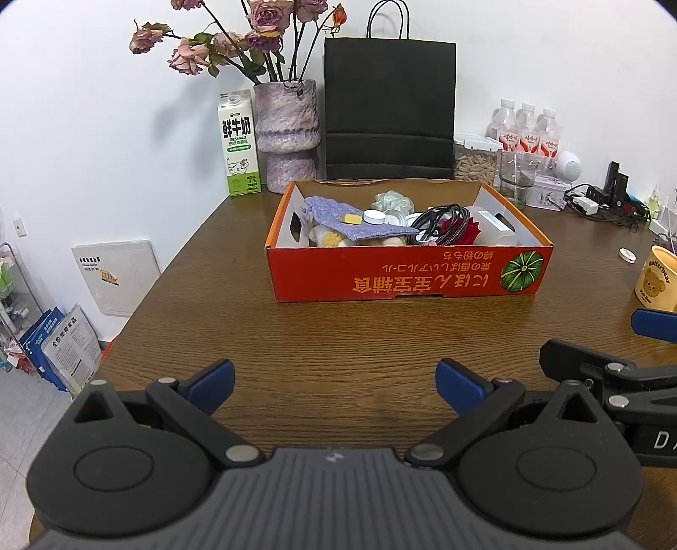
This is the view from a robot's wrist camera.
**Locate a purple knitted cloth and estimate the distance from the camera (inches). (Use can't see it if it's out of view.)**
x=326, y=210, 16.6 inches

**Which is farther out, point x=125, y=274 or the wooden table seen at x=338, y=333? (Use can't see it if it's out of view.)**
point x=125, y=274

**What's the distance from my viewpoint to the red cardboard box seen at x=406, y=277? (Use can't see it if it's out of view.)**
13.1 inches

